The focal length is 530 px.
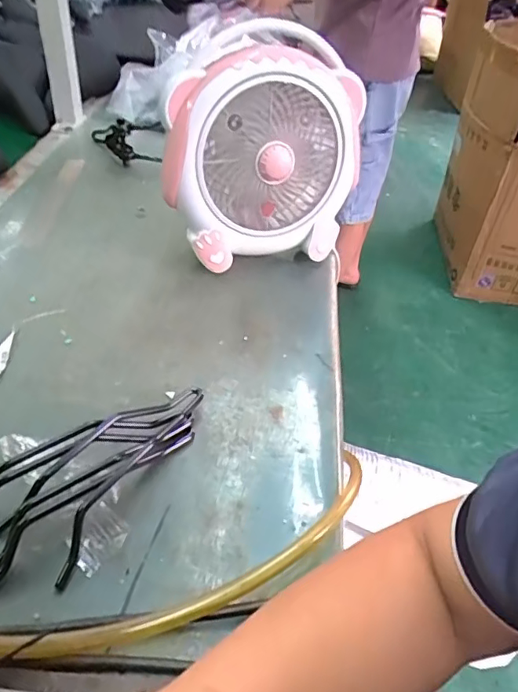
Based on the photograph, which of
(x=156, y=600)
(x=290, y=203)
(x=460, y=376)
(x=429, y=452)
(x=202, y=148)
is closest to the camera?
(x=156, y=600)

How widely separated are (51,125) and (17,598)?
33.75 inches

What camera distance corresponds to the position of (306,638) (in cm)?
27.5

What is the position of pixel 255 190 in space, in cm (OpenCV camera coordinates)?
(-0.4, -19.0, 64.7)

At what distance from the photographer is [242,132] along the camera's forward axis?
594 mm

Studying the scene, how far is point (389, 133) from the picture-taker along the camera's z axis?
1336 millimetres

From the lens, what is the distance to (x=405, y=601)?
0.963 feet

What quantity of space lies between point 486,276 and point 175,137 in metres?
1.607

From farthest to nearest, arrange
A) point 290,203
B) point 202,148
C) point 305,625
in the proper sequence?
point 290,203
point 202,148
point 305,625

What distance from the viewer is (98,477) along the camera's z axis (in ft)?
1.363

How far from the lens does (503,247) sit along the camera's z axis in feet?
5.924

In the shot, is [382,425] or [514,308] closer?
[382,425]

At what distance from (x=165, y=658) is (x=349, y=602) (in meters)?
0.144

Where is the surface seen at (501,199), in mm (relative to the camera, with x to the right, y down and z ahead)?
(789, -477, 1723)

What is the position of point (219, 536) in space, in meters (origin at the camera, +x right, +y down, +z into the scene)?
(-0.032, 0.151, 0.423)

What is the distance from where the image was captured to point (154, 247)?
0.719 metres

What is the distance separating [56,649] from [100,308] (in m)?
0.362

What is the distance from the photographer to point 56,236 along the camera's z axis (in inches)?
28.35

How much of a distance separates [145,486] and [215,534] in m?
0.074

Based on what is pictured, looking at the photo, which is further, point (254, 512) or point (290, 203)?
point (290, 203)

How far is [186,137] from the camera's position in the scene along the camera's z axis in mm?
568

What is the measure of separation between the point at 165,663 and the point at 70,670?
60 mm
